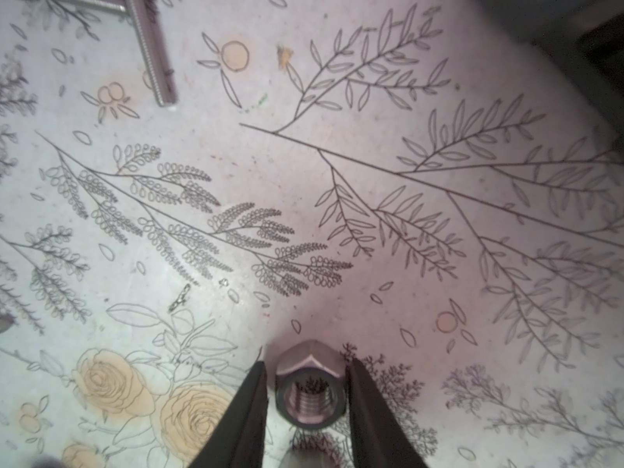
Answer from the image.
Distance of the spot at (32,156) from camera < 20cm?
yes
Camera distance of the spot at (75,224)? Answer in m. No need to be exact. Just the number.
0.09
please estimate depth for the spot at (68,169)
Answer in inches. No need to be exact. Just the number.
4
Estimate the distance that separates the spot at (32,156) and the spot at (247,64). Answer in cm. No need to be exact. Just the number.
8
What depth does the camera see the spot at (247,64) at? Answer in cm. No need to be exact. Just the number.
8
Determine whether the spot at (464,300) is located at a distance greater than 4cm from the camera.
yes
